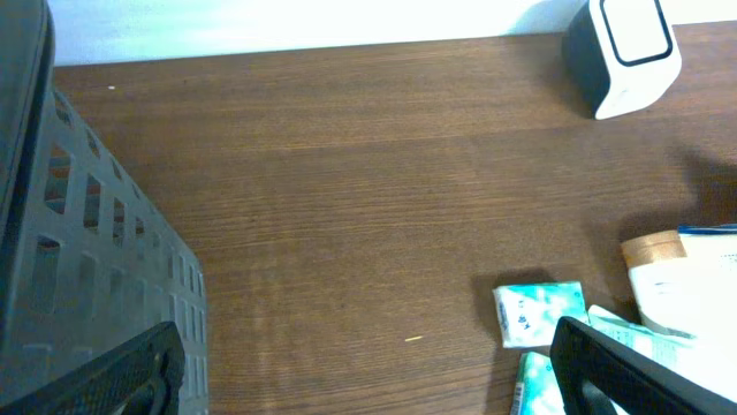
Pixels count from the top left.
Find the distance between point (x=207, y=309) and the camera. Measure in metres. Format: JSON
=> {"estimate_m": 0.356}
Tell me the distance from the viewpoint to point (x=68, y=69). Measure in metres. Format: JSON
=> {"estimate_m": 0.460}
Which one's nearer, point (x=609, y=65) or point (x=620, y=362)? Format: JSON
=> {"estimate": "point (x=620, y=362)"}
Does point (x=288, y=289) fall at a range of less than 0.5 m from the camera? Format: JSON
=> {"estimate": true}
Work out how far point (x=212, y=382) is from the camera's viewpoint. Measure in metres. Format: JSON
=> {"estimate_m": 0.332}
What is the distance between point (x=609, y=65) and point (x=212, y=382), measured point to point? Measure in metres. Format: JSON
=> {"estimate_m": 0.511}
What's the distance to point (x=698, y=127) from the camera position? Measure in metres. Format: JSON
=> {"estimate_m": 0.453}
